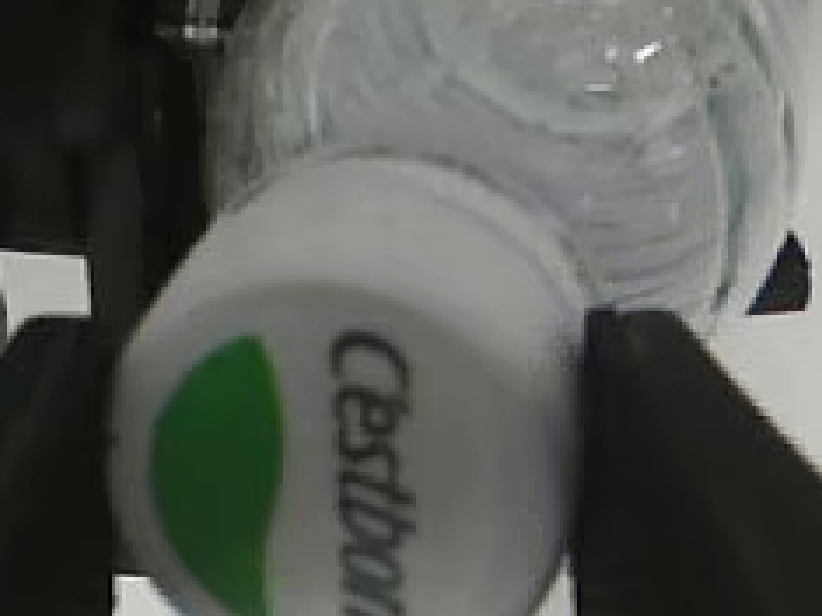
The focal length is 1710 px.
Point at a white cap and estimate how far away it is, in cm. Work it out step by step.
Pixel: (348, 383)
Edges: (113, 412), (575, 432)
Size in the image = sqrt((575 - 113)^2 + (432 - 412)^2) = 462 px
Real size: about 2.8 cm
Distance = focal length * real size / size in the image = 1710 * 2.8 / 462 = 10.4 cm
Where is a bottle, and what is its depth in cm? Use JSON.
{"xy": [505, 96], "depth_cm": 14.5}
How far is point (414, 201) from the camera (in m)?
0.11
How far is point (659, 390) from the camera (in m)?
0.10
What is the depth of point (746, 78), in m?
0.15
